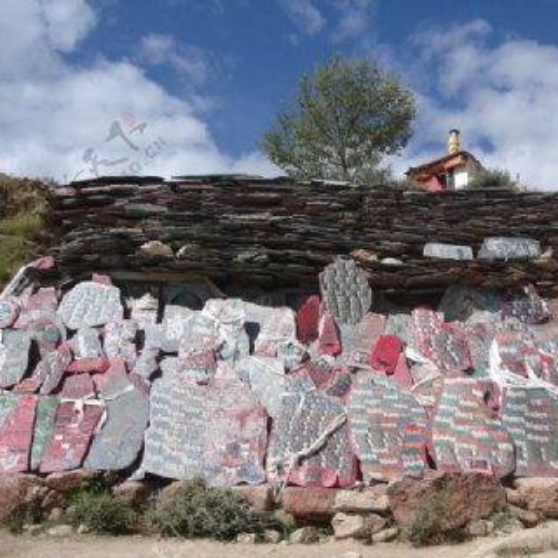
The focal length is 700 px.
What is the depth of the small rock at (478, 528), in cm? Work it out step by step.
Opposite edges: (466, 529), (493, 527)
Actual size ~ 17.5 cm
Apparent size = sqrt((493 - 466)**2 + (529 - 527)**2) = 27 px
Depth = focal length * actual size / apparent size = 700 * 17.5 / 27 = 453.7 cm
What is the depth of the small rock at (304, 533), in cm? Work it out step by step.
Opposite edges: (289, 535), (320, 535)
Actual size ~ 19.6 cm
Apparent size = 320 - 289 = 31 px
Depth = focal length * actual size / apparent size = 700 * 19.6 / 31 = 442.6 cm
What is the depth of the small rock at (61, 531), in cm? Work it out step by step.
Opposite edges: (46, 530), (73, 530)
Actual size ~ 16.7 cm
Apparent size = 73 - 46 = 27 px
Depth = focal length * actual size / apparent size = 700 * 16.7 / 27 = 433.0 cm
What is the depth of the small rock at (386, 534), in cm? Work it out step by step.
Opposite edges: (371, 538), (398, 532)
Actual size ~ 17.6 cm
Apparent size = sqrt((398 - 371)**2 + (538 - 532)**2) = 28 px
Depth = focal length * actual size / apparent size = 700 * 17.6 / 28 = 440.0 cm
